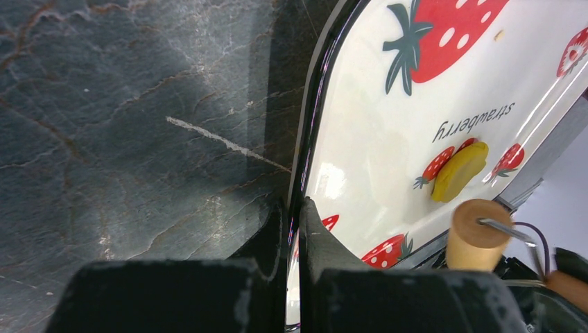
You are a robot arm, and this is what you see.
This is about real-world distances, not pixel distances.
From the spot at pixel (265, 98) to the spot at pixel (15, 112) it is 6.8 cm.
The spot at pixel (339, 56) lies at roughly 10.9 cm from the camera.
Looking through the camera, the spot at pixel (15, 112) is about 7.0 cm away.
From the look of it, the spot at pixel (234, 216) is 14.0 cm from the camera.
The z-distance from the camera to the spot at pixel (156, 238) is 12.0 cm.
